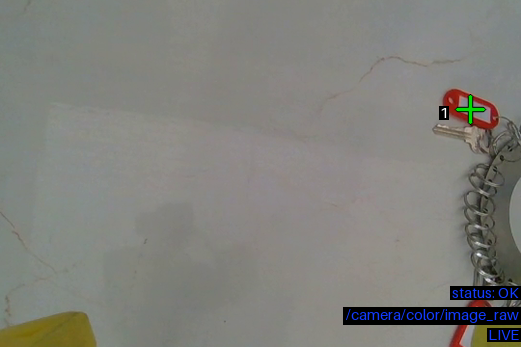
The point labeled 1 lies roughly two hundred sixty millimetres from the fingertips.
